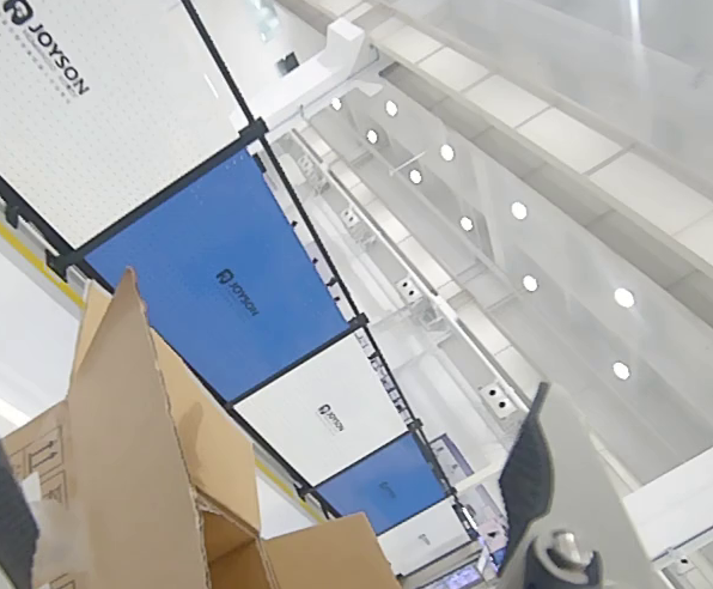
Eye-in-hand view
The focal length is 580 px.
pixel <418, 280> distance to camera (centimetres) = 723.8
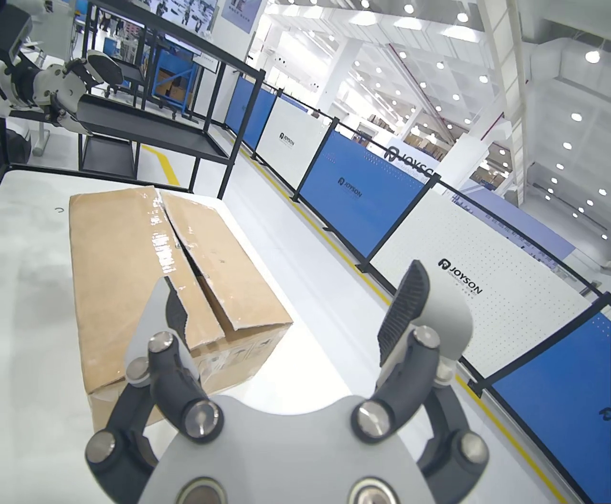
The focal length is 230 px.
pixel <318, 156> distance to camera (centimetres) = 304.9
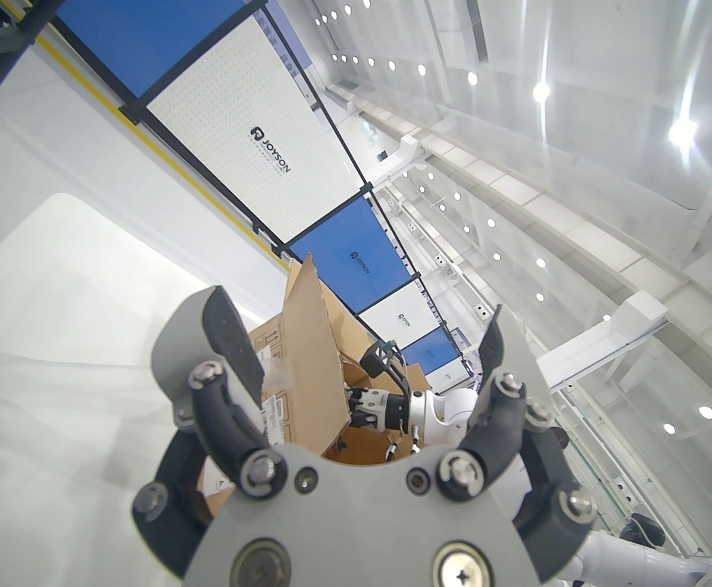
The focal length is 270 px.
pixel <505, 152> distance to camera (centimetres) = 517.1
